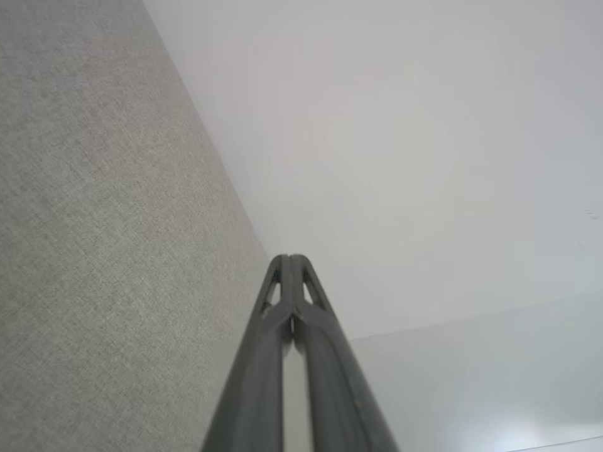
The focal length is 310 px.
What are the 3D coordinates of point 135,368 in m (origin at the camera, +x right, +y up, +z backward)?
(-0.103, -0.089, -0.189)

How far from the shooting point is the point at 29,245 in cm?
14.7

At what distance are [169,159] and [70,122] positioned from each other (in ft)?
0.321

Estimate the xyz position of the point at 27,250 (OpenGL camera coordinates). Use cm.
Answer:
(-13.6, -1.2, -14.6)

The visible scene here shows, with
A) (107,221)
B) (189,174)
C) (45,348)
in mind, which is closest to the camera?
(45,348)

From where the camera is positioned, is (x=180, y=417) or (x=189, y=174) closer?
(x=180, y=417)

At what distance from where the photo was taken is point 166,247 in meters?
0.243

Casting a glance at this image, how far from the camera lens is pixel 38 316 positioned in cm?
14.4

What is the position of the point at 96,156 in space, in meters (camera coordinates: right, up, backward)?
(-0.138, 0.047, -0.200)

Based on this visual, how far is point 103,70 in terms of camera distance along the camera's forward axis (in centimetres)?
23.0

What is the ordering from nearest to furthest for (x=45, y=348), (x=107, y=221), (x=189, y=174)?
(x=45, y=348) < (x=107, y=221) < (x=189, y=174)

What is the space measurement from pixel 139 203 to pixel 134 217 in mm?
14

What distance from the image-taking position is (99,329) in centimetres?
17.2

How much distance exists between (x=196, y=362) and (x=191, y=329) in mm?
26

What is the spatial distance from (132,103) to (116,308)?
172 mm

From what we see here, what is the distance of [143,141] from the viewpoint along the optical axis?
0.831 ft

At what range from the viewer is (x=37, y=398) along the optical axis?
137 mm

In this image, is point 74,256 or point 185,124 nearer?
point 74,256

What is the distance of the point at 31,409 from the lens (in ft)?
0.440

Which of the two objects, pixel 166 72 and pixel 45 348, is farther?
pixel 166 72

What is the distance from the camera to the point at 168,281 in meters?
0.236

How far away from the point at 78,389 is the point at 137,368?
37 mm

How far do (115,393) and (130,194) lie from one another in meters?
0.130
